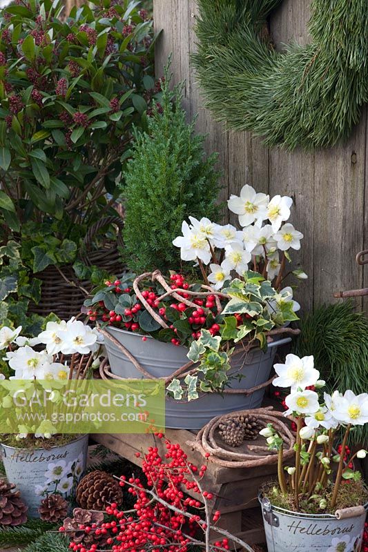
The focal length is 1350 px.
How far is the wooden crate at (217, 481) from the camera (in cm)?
271.5
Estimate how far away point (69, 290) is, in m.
3.37
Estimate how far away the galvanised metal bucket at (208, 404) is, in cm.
280.0
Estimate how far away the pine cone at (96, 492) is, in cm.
290.9
